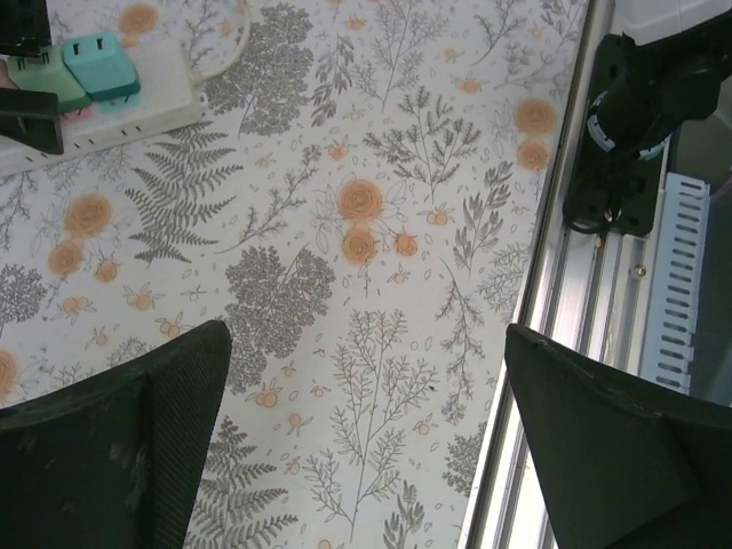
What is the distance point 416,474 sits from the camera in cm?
32.5

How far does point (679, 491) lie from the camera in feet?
0.214

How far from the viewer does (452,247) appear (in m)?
0.374

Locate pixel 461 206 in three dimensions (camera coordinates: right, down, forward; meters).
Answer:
(0.086, -0.059, 0.385)

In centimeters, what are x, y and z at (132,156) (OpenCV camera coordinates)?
(-20.9, -10.9, 40.5)

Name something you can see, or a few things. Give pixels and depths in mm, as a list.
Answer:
- aluminium rail (572, 297): 361 mm
- floral tablecloth (366, 229): 380 mm

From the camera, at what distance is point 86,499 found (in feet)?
0.243

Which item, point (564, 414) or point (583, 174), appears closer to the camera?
point (564, 414)

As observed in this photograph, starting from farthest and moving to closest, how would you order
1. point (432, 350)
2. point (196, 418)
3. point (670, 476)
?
1. point (432, 350)
2. point (196, 418)
3. point (670, 476)

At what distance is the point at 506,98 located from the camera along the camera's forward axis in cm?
41.5

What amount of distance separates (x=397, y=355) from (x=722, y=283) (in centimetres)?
27.3

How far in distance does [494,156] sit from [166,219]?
294 mm

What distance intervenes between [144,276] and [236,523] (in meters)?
0.206

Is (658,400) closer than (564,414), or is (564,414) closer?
(658,400)

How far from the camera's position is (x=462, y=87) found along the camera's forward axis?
420 millimetres

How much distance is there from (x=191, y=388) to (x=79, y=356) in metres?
0.299

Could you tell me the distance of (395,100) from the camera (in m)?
0.417

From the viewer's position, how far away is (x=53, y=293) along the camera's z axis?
1.211 feet
